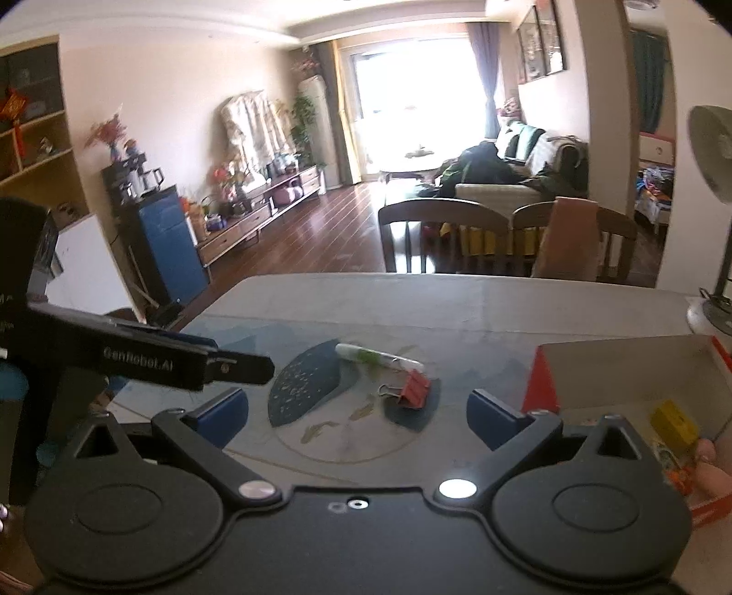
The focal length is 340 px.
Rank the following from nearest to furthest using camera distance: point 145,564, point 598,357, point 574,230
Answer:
1. point 145,564
2. point 598,357
3. point 574,230

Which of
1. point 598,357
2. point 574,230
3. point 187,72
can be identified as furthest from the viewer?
point 187,72

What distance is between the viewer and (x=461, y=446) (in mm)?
349

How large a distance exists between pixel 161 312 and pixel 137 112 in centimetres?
162.0

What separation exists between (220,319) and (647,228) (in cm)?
366.6

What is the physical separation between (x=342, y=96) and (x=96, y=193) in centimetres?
343.7

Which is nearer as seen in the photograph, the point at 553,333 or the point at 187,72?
the point at 553,333

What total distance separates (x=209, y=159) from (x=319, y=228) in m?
1.329

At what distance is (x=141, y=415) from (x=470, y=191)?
1817mm

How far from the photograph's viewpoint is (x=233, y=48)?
2.708 meters

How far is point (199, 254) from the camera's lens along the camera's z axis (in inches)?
96.91

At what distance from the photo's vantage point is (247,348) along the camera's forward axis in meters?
0.572

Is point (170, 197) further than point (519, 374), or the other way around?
point (170, 197)

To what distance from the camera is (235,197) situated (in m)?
3.017

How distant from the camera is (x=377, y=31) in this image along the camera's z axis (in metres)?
3.402

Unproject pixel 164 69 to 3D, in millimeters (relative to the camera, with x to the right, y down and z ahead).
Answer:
(-1685, -2109, 2017)

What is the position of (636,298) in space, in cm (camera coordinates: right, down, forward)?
(53.0, -2.9, 49.5)

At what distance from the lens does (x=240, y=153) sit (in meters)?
3.050

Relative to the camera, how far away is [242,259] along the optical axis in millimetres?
2989

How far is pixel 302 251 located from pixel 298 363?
2.538m

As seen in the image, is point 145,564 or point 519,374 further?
point 519,374

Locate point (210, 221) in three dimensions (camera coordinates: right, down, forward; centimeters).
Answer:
(-128.8, -79.5, 268.9)

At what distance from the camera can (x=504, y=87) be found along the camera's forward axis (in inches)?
133.68
